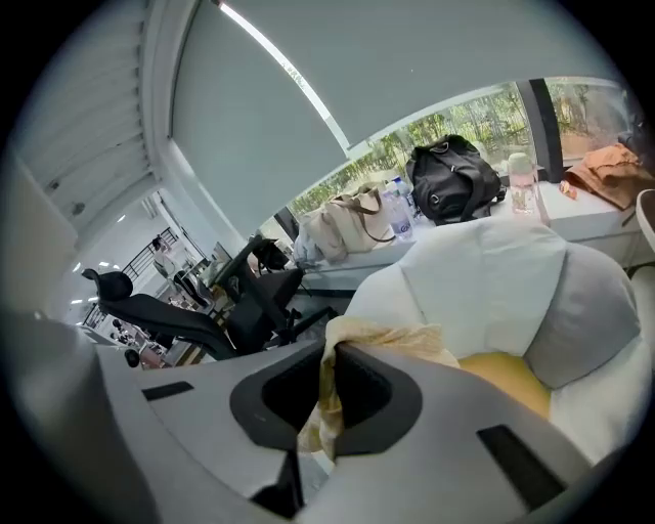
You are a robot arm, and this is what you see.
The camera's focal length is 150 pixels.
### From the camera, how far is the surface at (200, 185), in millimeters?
~1488 mm

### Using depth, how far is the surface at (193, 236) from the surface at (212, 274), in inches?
~72.6 in

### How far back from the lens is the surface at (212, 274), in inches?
~64.7 in

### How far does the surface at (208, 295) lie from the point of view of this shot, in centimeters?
~165.1 cm

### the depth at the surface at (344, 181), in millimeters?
~1128 mm

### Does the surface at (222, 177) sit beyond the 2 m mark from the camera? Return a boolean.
false

